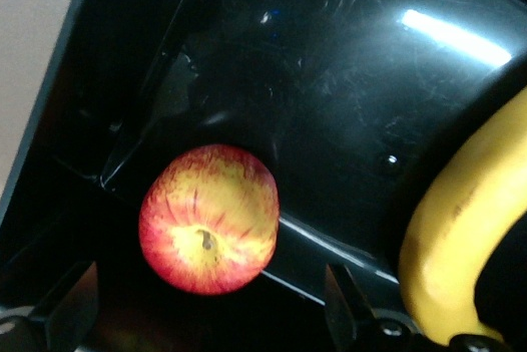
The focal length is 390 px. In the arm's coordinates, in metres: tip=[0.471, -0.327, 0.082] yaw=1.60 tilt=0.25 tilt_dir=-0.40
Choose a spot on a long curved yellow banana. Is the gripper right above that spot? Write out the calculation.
Long curved yellow banana: pixel (473, 225)
Where the gripper would land: (218, 254)
Error right in the picture ≈ 0.126 m
Error up in the picture ≈ 0.005 m
Picture right, in the arm's axes = (cos(yaw), sin(yaw)) = (cos(1.60), sin(1.60)) = (-0.029, 1.000)
Picture up, in the arm's axes = (-sin(yaw), cos(yaw)) = (-1.000, -0.029)
Move = error right * picture right + error up * picture up = 0.126 * (-0.029, 1.000) + 0.005 * (-1.000, -0.029) = (-0.009, 0.126) m
Goal = tip + move = (0.471, -0.327) + (-0.009, 0.126) = (0.462, -0.201) m
Distance to move = sqrt((-0.009)^2 + 0.126^2) = 0.126 m
Lined up (within 0.02 m)? 0.126 >= 0.02, so no
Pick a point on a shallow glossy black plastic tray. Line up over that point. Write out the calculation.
Shallow glossy black plastic tray: pixel (83, 124)
Where the gripper would land: (218, 254)
Error right in the picture ≈ -0.063 m
Error up in the picture ≈ 0.062 m
Picture right, in the arm's axes = (cos(yaw), sin(yaw)) = (cos(1.60), sin(1.60)) = (-0.029, 1.000)
Picture up, in the arm's axes = (-sin(yaw), cos(yaw)) = (-1.000, -0.029)
Move = error right * picture right + error up * picture up = -0.063 * (-0.029, 1.000) + 0.062 * (-1.000, -0.029) = (-0.060, -0.065) m
Goal = tip + move = (0.471, -0.327) + (-0.060, -0.065) = (0.411, -0.392) m
Distance to move = sqrt((-0.060)^2 + (-0.065)^2) = 0.088 m
Lined up to begin with (within 0.02 m)? 0.088 >= 0.02, so no
